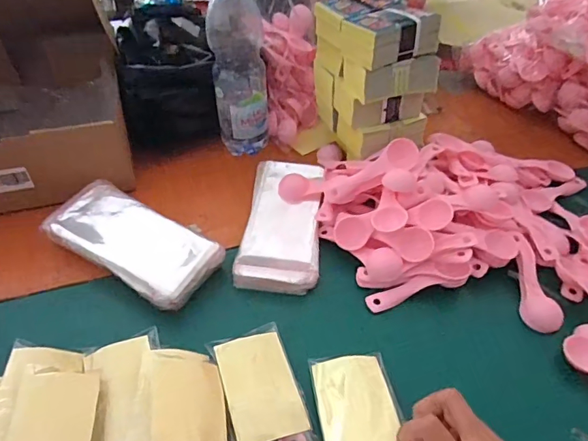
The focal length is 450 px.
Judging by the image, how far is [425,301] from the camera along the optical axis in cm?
47.6

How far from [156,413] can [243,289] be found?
6.43 inches

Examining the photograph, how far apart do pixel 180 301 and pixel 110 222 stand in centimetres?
12.6

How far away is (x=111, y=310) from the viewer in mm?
459

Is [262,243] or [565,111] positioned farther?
[565,111]

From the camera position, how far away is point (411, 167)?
1.629ft

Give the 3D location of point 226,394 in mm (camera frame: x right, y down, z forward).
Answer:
(-57, 146, 379)

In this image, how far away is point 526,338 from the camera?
17.13 inches

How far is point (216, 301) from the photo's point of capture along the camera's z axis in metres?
0.472

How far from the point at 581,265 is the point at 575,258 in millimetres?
10

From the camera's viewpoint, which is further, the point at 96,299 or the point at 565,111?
the point at 565,111

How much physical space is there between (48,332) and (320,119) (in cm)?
43.9

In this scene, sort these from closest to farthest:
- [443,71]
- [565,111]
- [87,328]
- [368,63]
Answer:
[87,328] < [368,63] < [565,111] < [443,71]

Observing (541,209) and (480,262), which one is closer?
(480,262)

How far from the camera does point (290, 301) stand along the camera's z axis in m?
0.472

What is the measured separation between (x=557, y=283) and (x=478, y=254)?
0.279 ft

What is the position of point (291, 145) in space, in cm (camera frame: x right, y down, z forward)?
(-0.4, -10.8, 64.5)

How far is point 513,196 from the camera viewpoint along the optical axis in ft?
1.713

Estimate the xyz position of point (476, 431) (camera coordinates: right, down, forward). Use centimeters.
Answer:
(12.0, 13.9, 30.1)

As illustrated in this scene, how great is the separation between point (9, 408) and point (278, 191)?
13.57 inches

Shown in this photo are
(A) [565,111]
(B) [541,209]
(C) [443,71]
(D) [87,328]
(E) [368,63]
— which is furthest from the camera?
(C) [443,71]

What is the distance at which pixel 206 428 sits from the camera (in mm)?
355

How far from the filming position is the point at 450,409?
31.6 cm
